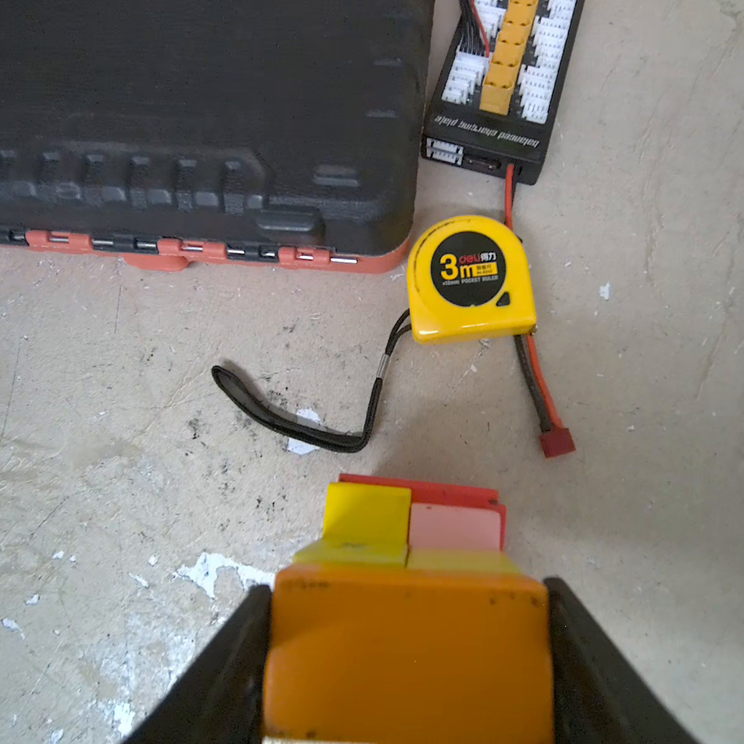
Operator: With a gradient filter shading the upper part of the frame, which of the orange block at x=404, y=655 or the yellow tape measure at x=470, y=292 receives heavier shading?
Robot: The yellow tape measure
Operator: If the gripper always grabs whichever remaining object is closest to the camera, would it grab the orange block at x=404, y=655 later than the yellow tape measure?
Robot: No
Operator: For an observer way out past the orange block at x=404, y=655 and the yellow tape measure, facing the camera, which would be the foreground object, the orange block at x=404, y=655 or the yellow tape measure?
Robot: The yellow tape measure
